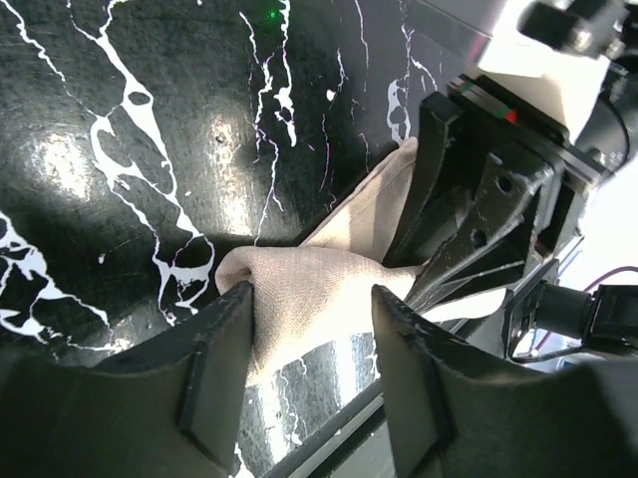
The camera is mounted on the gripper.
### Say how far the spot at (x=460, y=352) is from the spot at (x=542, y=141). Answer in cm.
The direct distance between the spot at (x=460, y=352) and the spot at (x=542, y=141) works out to 10.8 cm.

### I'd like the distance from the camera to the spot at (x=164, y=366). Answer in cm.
From the lens, the spot at (x=164, y=366) is about 6.7 cm away.

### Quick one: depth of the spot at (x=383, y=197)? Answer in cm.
From where the picture was taken, the spot at (x=383, y=197) is about 24.5 cm away.

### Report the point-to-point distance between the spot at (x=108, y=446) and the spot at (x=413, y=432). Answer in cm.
The distance separating the spot at (x=108, y=446) and the spot at (x=413, y=432) is roughly 6.1 cm.

